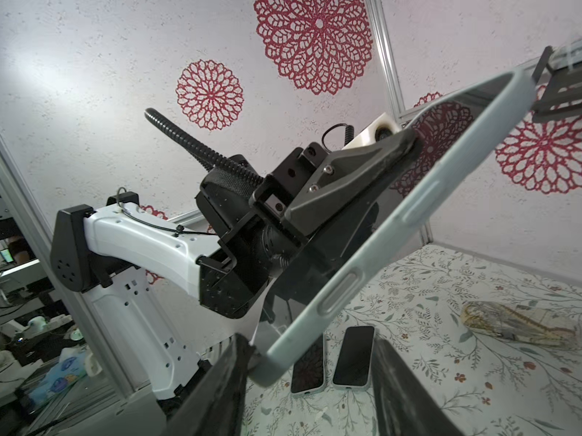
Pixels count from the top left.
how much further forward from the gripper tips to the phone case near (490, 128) 2.3 centimeters ahead.
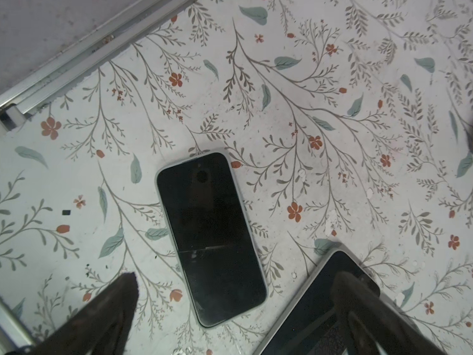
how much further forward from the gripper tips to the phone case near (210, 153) 12.9 centimeters ahead.
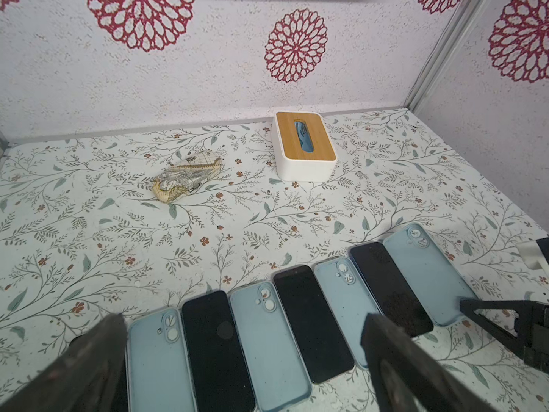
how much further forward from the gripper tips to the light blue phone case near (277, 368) 14.1 centimeters ahead.
